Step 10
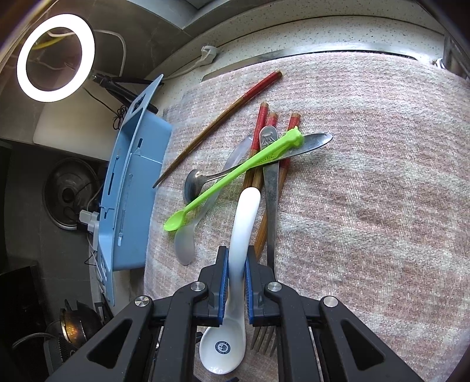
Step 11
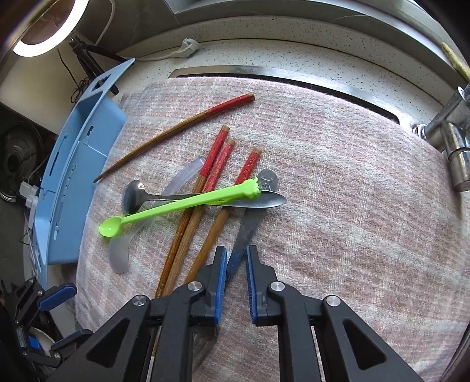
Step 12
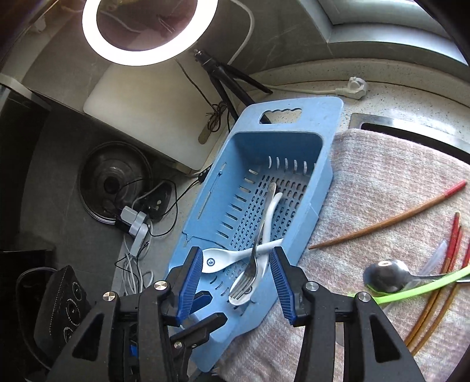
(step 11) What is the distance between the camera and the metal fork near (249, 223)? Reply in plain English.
That's 124 millimeters.
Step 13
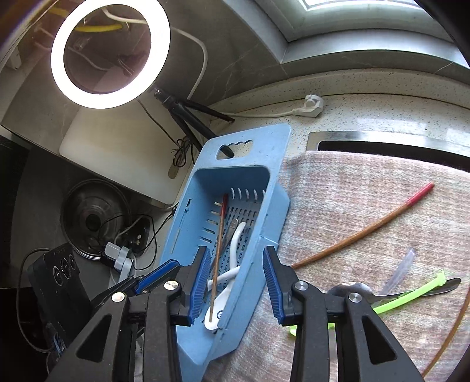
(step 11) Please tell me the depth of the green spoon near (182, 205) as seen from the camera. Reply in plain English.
I'd estimate 128 millimeters.
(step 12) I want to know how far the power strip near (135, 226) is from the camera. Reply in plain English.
Looks like 527 millimeters.
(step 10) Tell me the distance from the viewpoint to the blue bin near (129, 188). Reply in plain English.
Its depth is about 216 millimeters.
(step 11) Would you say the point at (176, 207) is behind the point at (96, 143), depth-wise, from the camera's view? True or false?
False.
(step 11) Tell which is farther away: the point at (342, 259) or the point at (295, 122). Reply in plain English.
The point at (295, 122) is more distant.
